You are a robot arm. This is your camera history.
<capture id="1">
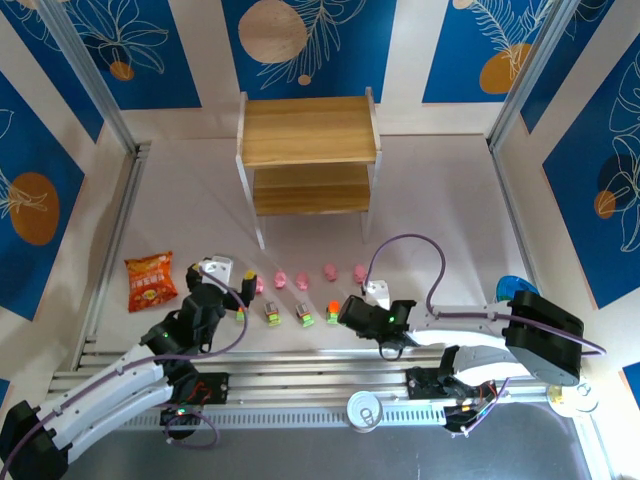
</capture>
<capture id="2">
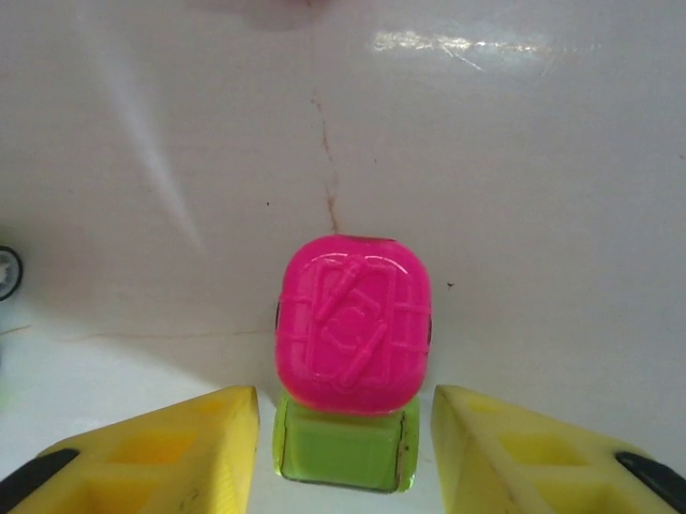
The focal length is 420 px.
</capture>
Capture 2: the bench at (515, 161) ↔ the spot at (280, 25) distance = 6.5 centimeters
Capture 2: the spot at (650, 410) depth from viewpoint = 9.7 centimeters
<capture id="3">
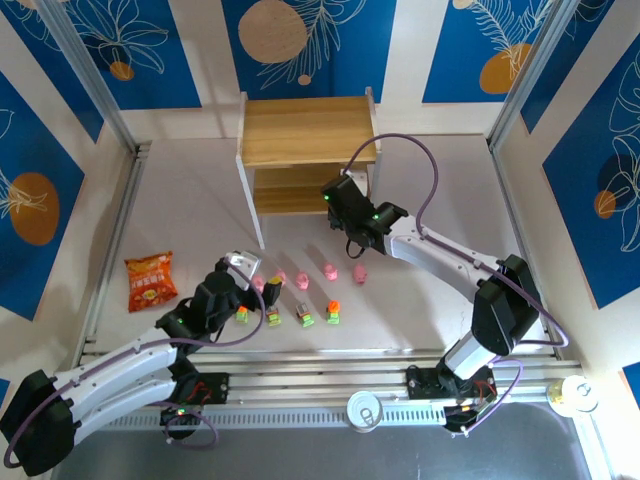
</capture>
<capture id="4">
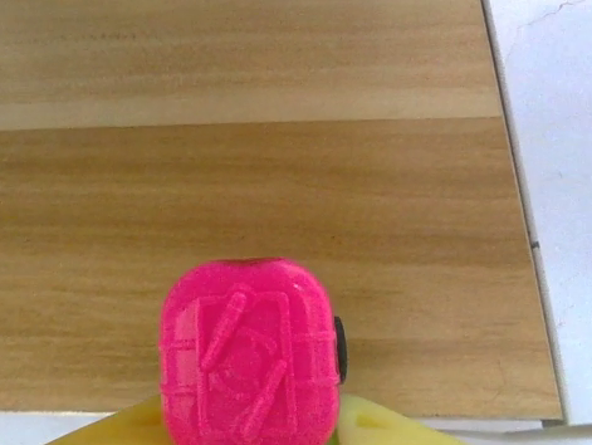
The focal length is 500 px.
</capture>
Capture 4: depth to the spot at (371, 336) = 11.6 centimeters
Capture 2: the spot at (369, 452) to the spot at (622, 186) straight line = 8.3 centimeters
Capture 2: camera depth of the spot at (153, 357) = 9.9 centimeters
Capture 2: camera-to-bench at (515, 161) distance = 9.9 centimeters
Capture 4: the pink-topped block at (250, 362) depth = 6.5 centimeters
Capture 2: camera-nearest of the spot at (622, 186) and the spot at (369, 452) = The spot at (369, 452)
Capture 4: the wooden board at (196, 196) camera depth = 13.2 centimeters
